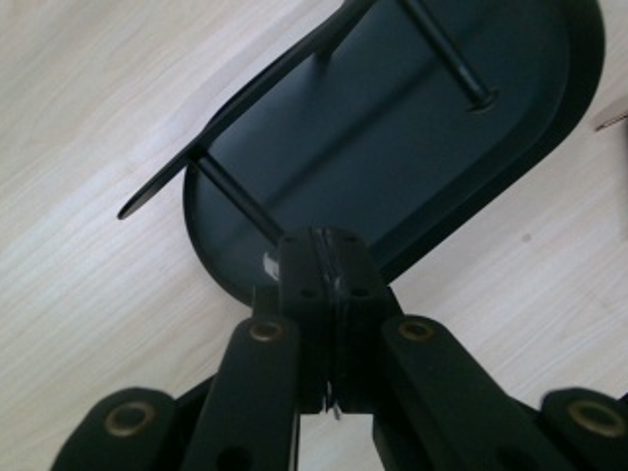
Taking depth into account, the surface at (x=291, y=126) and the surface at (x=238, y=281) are 11cm apart.
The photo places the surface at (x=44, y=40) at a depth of 25cm.
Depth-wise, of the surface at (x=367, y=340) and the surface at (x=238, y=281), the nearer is the surface at (x=367, y=340).
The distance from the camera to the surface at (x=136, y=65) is 27cm.
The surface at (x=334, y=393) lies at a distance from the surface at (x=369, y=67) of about 25cm.
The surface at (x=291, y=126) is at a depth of 28cm.
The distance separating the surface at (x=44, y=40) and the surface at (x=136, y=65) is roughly 6cm.
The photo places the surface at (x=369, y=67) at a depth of 29cm.
